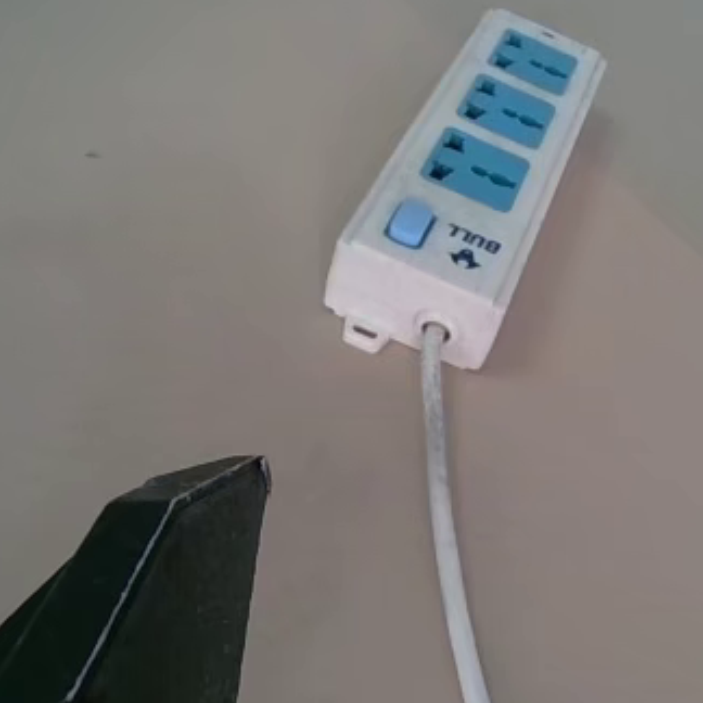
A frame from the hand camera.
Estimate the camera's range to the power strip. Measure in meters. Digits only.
0.27
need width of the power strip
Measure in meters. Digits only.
0.06
